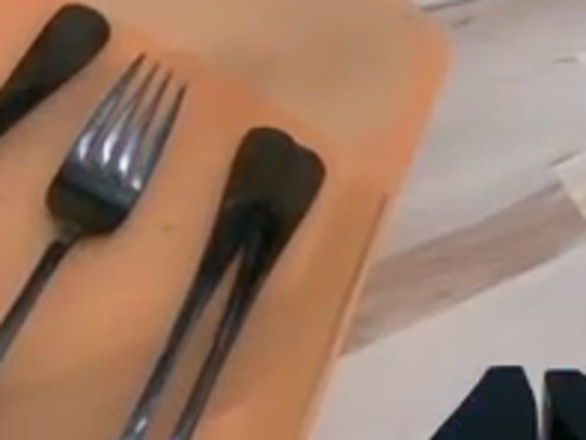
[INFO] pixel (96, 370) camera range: 0.30m
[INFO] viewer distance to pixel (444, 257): 0.36m
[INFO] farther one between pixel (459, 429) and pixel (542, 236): pixel (542, 236)
